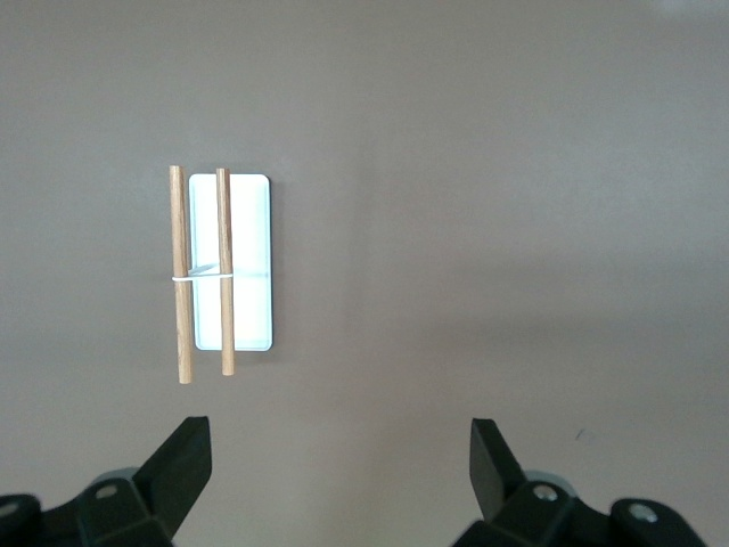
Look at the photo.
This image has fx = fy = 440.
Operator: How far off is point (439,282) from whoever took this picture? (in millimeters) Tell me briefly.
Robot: The range from the camera to point (439,282) is 607 millimeters.
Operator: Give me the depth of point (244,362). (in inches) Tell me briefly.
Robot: The estimated depth of point (244,362) from the camera is 24.5 inches.
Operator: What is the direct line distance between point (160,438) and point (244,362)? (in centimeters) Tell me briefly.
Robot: The 3D distance between point (160,438) and point (244,362) comes to 17.0 centimeters.
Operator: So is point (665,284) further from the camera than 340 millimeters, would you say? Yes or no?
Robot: Yes.
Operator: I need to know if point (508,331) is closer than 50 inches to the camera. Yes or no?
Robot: Yes.
